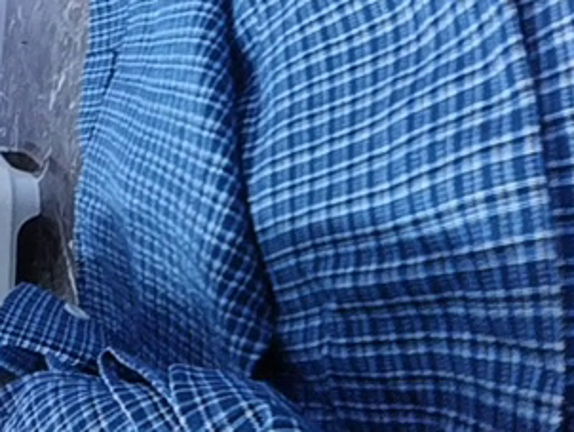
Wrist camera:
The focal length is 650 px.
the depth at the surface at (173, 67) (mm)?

224mm

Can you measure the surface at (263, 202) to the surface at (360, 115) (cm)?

4.5cm

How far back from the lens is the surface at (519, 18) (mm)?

116mm

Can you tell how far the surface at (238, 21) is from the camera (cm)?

19.8cm

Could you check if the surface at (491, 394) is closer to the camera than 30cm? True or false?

true

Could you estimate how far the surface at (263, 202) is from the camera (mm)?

182mm

